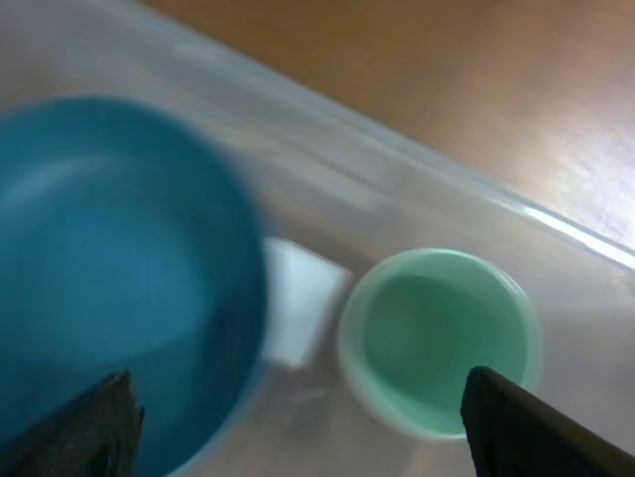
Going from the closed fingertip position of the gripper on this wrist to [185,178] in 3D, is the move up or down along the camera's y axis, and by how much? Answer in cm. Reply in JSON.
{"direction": "up", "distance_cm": 6.9}

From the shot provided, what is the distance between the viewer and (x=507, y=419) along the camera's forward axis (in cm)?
7.7

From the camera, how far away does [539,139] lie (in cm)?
31.5

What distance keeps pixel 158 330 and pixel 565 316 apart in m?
0.269

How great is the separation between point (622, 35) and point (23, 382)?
475 millimetres

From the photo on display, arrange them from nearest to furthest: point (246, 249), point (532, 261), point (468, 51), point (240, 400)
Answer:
point (240, 400)
point (246, 249)
point (532, 261)
point (468, 51)

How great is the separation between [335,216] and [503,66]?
0.560 feet

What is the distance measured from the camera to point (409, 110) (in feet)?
1.030

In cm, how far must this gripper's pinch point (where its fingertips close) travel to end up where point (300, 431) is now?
20.3

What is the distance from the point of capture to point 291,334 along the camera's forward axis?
0.929 feet

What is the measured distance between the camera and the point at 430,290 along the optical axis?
0.933 feet

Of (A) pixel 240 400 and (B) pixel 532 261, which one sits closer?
(A) pixel 240 400

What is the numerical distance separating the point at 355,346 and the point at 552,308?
13.9 cm

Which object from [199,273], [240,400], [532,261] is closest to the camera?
[240,400]

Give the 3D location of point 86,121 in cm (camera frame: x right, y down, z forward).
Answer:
(-12.9, -6.5, 23.5)

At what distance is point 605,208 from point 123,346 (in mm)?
338

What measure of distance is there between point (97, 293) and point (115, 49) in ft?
0.592

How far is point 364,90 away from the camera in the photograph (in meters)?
0.314

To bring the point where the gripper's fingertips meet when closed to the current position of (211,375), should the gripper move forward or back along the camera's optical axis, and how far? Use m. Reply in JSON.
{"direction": "forward", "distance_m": 0.147}

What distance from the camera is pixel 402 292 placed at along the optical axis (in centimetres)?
28.8

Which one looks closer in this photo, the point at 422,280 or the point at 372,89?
the point at 422,280

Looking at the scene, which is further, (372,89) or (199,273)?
(372,89)

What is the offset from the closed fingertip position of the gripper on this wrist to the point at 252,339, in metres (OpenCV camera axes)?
(-0.031, 0.019, 0.130)

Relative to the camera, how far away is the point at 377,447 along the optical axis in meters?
0.277

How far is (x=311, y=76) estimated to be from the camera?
1.030 ft

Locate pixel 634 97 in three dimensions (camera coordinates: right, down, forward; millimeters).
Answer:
(236, -105, 324)

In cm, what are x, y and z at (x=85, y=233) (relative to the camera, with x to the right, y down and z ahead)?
(-14.3, -0.3, 26.0)
